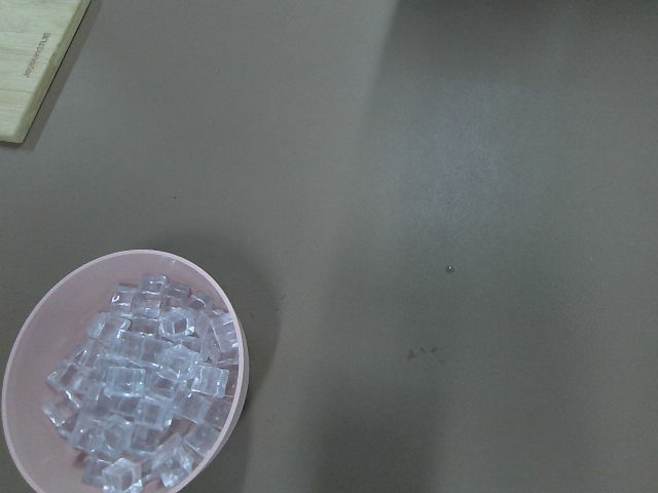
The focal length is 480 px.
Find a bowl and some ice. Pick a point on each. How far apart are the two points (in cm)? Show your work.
Bowl: pixel (46, 461), depth ≈ 37.2 cm
Ice: pixel (121, 477), depth ≈ 36.9 cm
Gap across the image ≈ 6.2 cm
Depth gap = 37.2 − 36.9 = 0.3 cm
Straight-line distance = √(gap across the image² + depth gap²) = √(6.2² + 0.3²) = 6.2 cm
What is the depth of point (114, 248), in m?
0.52
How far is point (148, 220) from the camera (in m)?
0.52
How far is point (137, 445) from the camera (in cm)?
38.3
